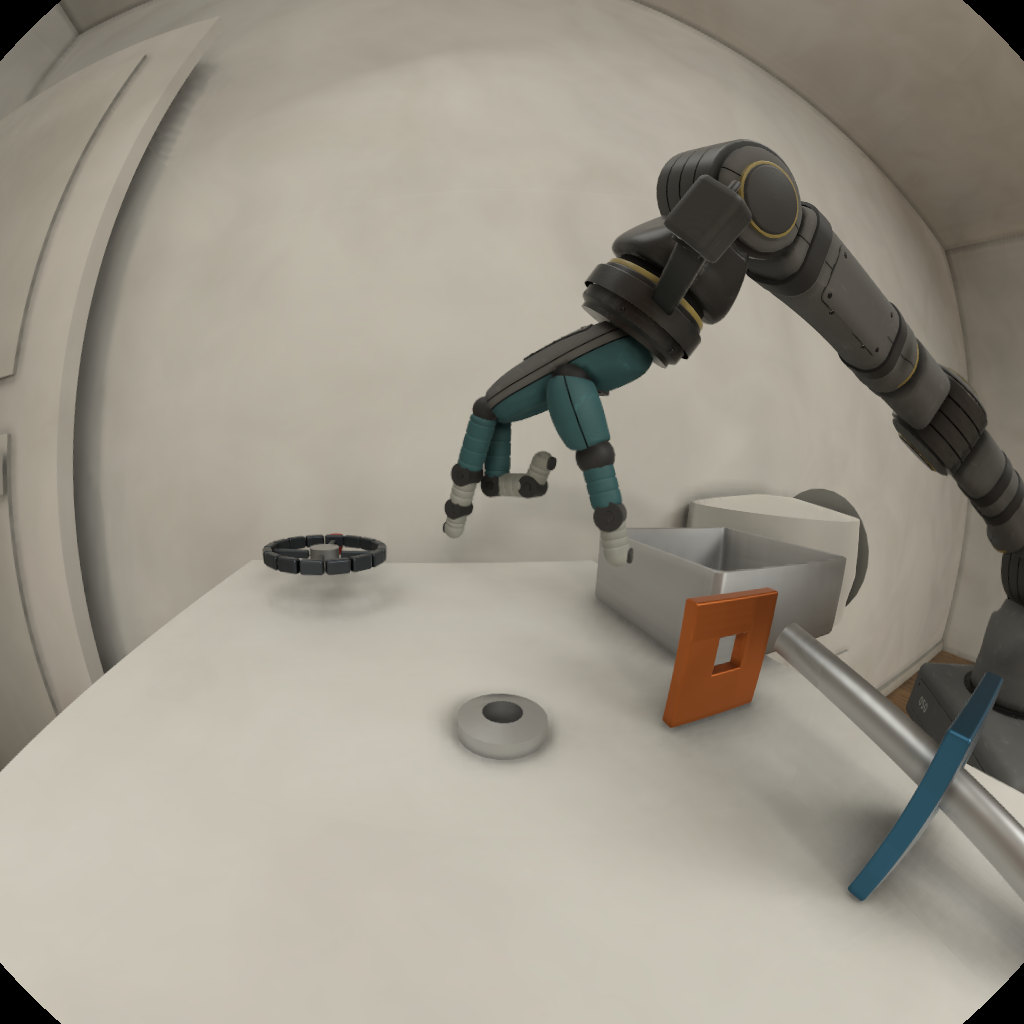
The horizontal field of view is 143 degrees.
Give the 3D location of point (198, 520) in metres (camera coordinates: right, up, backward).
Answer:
(-0.625, -0.017, -0.655)

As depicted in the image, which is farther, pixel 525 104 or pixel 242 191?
pixel 525 104

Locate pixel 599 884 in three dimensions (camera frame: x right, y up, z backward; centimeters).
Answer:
(3.6, -15.3, -11.7)

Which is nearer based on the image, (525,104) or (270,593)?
(270,593)

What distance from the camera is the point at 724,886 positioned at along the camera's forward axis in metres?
0.10

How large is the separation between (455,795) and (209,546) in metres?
0.76

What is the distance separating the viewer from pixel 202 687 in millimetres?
221

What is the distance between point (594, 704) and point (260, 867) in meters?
0.23

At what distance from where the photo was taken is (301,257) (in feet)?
2.10

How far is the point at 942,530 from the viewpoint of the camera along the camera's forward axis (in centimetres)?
151.0

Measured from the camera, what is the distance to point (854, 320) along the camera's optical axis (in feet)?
0.58

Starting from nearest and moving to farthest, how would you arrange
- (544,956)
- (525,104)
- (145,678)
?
(544,956)
(145,678)
(525,104)

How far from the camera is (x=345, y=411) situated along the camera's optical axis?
0.71m

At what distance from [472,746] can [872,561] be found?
1823 millimetres

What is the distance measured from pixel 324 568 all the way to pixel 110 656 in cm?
86.0

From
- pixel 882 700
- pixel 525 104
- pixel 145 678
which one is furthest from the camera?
pixel 525 104

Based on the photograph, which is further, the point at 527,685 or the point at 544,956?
the point at 527,685

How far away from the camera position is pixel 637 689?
0.28 m

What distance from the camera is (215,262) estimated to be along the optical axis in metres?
0.59

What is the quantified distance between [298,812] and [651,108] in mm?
1592

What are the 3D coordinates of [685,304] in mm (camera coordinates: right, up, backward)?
(78, 94, -158)

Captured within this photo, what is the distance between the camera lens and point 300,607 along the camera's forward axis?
1.332 ft

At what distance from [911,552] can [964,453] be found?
199.5cm
